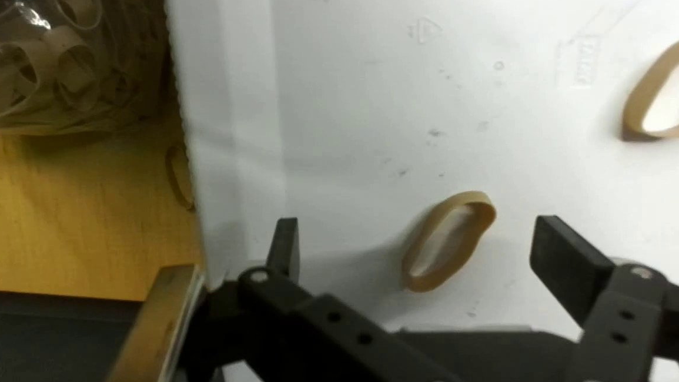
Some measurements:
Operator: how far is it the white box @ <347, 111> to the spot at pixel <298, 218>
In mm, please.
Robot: 55 millimetres
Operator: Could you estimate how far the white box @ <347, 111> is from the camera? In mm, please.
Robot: 184 millimetres
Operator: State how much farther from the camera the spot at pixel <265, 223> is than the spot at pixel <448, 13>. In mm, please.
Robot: 31 millimetres
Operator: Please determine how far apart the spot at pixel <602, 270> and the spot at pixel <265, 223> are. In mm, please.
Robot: 136 millimetres
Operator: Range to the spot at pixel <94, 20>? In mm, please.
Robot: 218 millimetres
